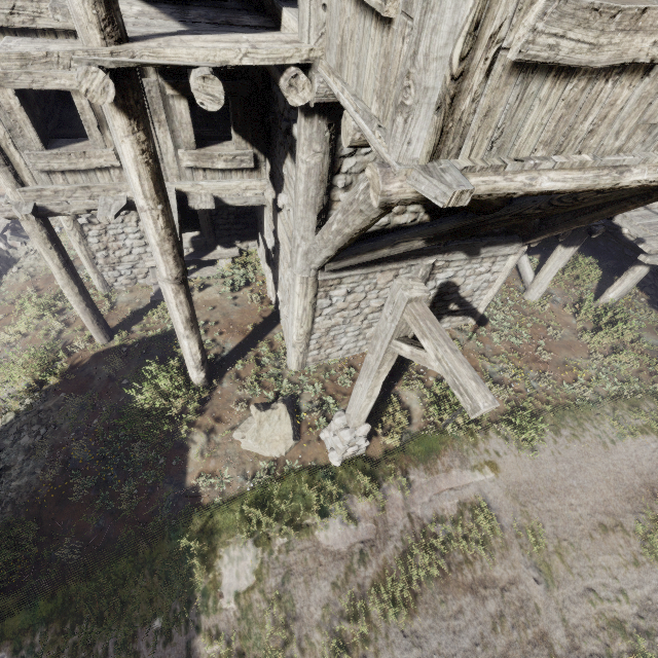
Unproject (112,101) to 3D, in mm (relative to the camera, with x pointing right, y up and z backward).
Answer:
(-2097, 2206, -3188)

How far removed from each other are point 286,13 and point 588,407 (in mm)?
9545

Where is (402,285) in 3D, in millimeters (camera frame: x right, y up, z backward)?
(764, 454, -3420)

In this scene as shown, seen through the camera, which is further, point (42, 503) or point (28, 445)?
point (28, 445)

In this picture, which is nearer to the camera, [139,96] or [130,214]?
[139,96]

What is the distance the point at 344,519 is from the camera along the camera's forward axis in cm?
612

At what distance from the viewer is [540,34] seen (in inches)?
79.5

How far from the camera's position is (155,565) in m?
5.76

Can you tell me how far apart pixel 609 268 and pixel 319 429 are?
1095 centimetres

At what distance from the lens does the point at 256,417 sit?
696cm

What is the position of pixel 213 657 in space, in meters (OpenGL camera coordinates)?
(-1.77, -5.03, -5.04)

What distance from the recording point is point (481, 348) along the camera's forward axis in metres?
8.73

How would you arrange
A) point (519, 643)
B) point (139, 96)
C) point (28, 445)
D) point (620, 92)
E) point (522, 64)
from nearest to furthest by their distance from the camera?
1. point (522, 64)
2. point (620, 92)
3. point (139, 96)
4. point (519, 643)
5. point (28, 445)

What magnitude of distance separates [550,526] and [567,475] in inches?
45.3

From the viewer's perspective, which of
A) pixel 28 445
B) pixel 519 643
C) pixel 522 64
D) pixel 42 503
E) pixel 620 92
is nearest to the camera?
pixel 522 64

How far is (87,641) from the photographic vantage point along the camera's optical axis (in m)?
5.12

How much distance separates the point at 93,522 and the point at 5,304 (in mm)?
8385

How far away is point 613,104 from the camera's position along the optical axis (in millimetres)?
2646

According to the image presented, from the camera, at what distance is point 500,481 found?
21.6ft

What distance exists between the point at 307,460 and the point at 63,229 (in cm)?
1397

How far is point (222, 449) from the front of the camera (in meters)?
7.10

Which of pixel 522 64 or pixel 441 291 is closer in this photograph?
pixel 522 64

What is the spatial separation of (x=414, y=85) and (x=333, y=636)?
713 cm
